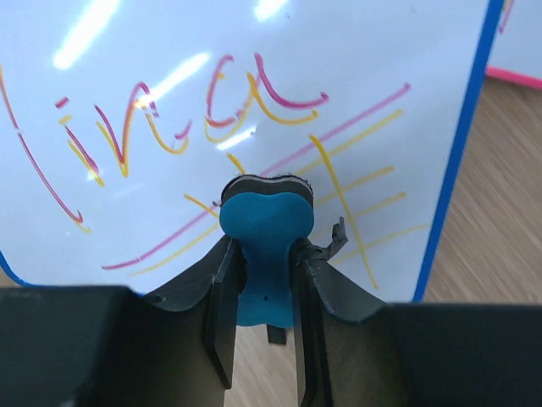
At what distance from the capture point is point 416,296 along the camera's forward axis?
0.215 metres

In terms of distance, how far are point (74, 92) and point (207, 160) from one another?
0.258 ft

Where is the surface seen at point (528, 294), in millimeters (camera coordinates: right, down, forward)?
(185, 66, 236)

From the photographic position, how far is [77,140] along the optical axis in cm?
18.8

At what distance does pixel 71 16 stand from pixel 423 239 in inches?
8.35

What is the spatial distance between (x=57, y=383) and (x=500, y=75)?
0.297 meters

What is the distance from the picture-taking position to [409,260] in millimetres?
192

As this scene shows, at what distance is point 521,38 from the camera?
22.4 cm

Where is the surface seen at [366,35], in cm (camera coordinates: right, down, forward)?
(4.1, -7.3, 14.4)

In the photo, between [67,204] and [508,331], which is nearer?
[508,331]

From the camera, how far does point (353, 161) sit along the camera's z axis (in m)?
0.169

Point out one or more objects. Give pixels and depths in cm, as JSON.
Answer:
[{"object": "blue eraser", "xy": [264, 222], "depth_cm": 12.4}]

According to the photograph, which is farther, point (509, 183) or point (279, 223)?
point (509, 183)

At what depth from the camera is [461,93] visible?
15.3 cm

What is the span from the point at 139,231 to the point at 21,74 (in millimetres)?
106

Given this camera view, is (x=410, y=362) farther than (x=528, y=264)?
No

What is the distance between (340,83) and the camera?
153mm

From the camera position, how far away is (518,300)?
9.31 inches
